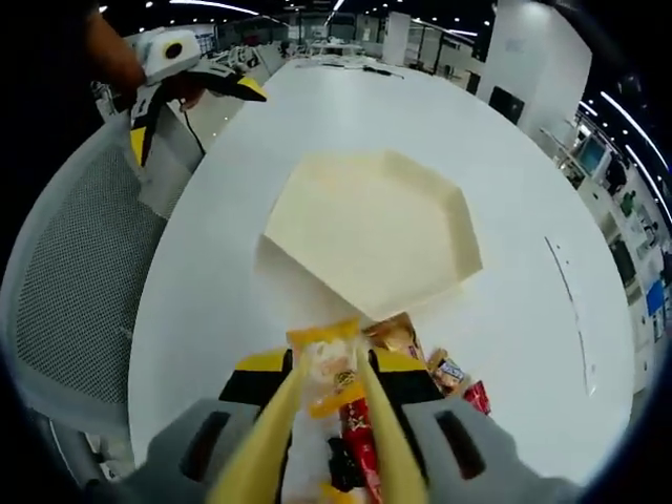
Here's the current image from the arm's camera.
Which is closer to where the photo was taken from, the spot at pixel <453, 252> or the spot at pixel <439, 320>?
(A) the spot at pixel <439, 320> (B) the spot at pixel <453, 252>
(A) the spot at pixel <439, 320>
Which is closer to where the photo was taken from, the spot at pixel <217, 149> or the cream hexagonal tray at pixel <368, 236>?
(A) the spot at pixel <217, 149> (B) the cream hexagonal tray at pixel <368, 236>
(B) the cream hexagonal tray at pixel <368, 236>
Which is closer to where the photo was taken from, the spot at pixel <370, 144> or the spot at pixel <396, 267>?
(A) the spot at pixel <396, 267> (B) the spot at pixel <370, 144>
(A) the spot at pixel <396, 267>
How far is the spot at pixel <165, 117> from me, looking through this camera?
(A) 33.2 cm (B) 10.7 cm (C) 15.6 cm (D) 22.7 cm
(D) 22.7 cm
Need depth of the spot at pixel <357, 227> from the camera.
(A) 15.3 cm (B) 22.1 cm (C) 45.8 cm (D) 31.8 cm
(B) 22.1 cm
